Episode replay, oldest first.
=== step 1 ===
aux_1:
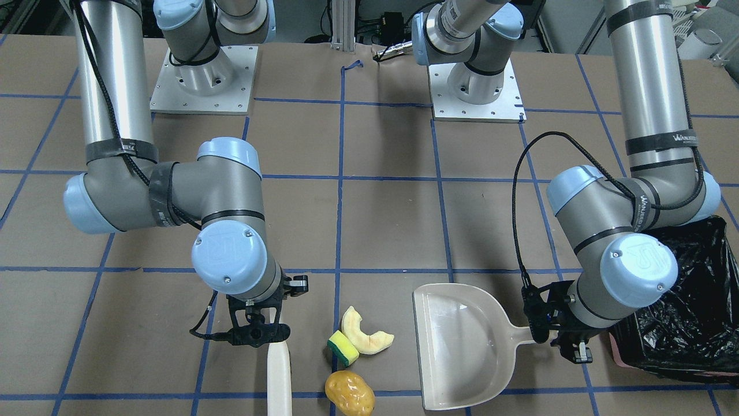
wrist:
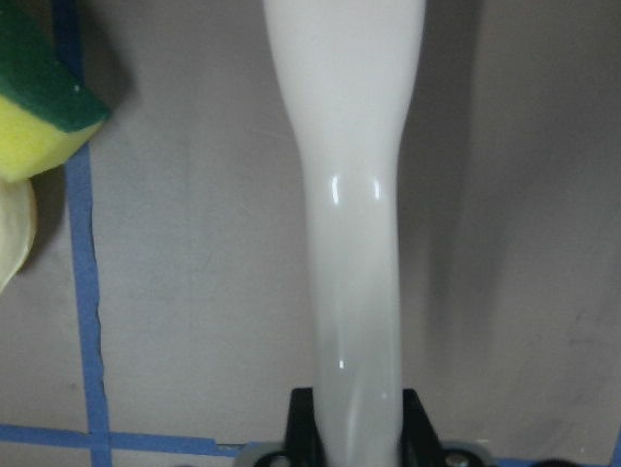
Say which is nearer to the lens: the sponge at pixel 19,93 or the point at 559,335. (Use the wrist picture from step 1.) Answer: sponge at pixel 19,93
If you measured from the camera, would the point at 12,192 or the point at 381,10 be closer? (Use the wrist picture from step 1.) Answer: point at 381,10
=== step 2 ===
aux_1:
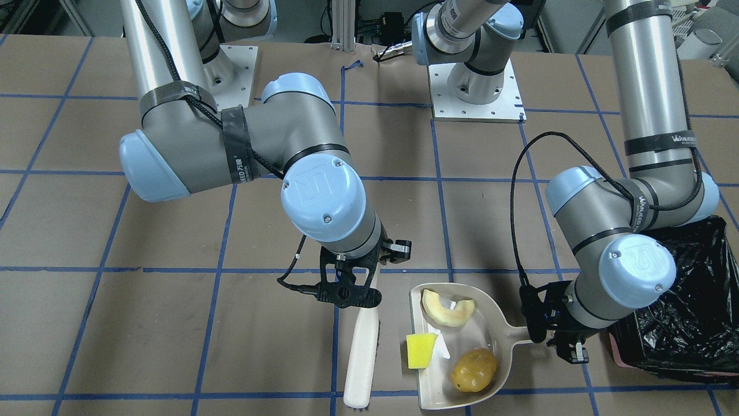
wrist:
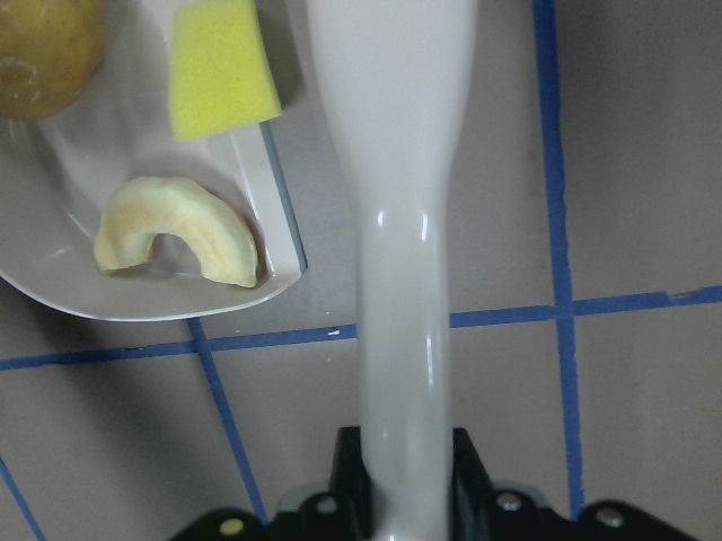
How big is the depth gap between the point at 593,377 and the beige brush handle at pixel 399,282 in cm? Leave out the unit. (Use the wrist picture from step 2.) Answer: 19.7
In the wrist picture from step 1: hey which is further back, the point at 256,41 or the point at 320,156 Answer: point at 256,41
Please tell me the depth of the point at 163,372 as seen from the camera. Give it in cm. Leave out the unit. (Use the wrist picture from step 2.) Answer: 38.3
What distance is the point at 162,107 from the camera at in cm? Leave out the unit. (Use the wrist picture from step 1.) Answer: 19.0
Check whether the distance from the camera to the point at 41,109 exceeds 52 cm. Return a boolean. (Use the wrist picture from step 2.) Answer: False
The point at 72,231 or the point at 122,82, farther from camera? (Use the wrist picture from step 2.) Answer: point at 72,231
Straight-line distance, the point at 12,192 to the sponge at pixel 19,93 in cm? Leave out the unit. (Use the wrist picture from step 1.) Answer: 4.1
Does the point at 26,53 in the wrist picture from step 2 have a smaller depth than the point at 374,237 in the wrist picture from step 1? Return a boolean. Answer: False
